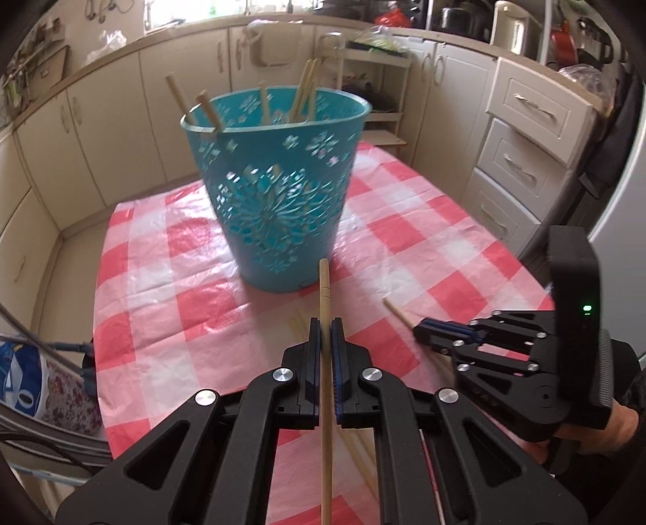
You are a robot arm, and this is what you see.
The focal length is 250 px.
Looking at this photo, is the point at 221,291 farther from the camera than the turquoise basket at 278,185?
yep

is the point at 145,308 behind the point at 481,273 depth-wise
nope

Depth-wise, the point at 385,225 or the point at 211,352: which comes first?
the point at 211,352

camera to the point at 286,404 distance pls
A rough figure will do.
7 cm

